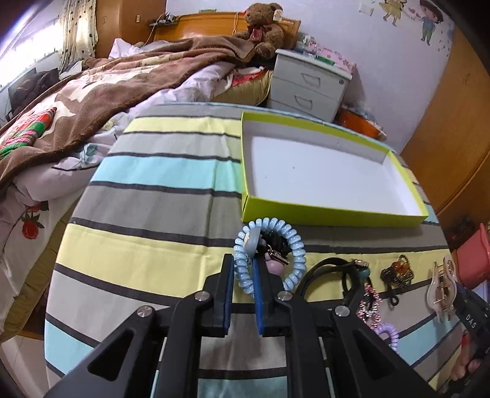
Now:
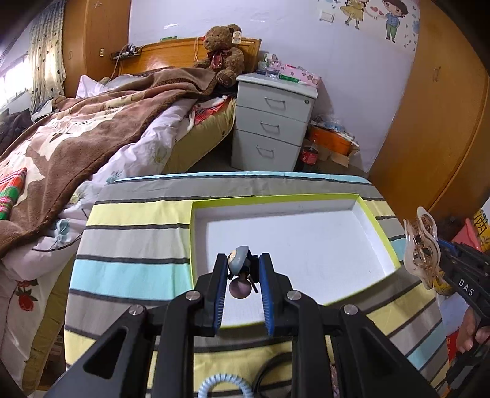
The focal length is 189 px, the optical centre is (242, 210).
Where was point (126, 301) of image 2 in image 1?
[156, 187]
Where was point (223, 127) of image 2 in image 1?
[258, 94]
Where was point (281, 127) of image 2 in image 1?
[314, 103]
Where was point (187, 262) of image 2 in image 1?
[233, 161]
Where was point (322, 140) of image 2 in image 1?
[351, 123]
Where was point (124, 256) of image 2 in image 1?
[163, 152]
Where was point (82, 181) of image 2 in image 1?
[118, 112]
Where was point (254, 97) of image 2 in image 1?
[290, 70]
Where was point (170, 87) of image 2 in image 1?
[210, 50]
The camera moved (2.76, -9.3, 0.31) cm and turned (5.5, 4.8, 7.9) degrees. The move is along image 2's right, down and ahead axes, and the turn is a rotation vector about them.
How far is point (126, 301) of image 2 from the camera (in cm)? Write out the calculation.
In image 1: (156, 187)
Lens distortion: too large to triangulate
Depth by eye ≈ 16.3 cm
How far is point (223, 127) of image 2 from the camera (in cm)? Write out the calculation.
In image 1: (258, 94)
Lens distortion: too large to triangulate
Depth by eye ≈ 89.0 cm
